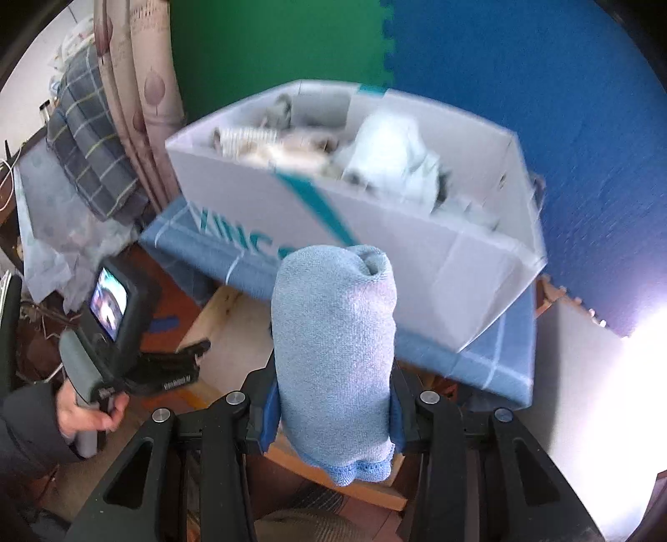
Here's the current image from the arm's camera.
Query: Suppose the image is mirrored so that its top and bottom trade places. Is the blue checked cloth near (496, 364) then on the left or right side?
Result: right
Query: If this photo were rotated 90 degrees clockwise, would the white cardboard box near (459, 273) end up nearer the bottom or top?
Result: bottom
